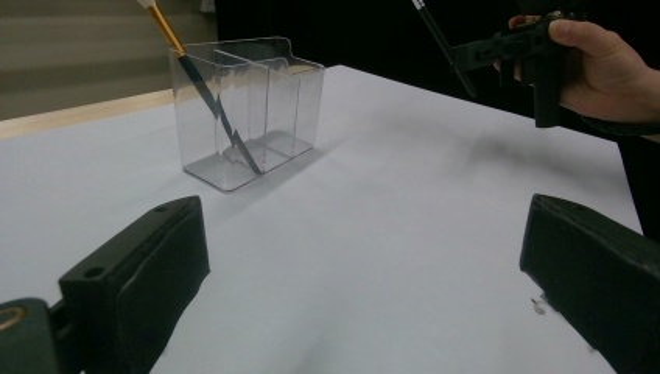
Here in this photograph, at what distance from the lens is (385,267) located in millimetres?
226

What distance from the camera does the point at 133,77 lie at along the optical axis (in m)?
1.478

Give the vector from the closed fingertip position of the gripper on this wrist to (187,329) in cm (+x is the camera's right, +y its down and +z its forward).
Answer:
(-8.2, 6.4, 5.5)

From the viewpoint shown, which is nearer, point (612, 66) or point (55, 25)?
point (612, 66)

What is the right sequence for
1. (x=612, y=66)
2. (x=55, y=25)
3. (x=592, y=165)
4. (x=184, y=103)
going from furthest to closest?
(x=55, y=25), (x=592, y=165), (x=612, y=66), (x=184, y=103)

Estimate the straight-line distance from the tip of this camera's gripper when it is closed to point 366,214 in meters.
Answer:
0.163

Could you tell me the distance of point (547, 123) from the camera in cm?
36.4

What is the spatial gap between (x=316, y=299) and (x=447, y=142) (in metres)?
0.304

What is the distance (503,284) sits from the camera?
0.228 m

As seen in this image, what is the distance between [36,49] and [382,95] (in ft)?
4.238

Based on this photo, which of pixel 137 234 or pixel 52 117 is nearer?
pixel 137 234

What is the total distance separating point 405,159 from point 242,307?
0.247 m

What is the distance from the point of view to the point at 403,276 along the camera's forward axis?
0.726 ft

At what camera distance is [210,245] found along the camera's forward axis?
0.220 m

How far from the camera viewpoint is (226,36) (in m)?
1.340

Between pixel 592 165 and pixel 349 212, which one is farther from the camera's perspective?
pixel 592 165

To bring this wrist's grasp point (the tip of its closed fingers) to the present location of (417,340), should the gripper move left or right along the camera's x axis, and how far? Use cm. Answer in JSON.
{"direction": "right", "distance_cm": 3.8}

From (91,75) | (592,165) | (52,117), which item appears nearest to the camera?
(52,117)

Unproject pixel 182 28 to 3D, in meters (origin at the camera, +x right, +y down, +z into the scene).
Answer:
(-0.701, -0.751, 1.591)

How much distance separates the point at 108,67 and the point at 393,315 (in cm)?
161.8

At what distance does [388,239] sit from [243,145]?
131 millimetres

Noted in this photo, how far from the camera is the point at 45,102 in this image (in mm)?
1239

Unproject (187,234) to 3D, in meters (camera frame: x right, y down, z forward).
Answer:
(-0.034, 0.011, 0.080)

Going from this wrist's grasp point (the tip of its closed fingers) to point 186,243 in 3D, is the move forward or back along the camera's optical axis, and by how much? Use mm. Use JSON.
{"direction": "back", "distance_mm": 34}

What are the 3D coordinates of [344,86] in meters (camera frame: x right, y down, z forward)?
(0.024, -0.173, 0.580)

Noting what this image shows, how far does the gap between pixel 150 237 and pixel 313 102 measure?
10.73 inches

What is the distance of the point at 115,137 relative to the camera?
1.057ft
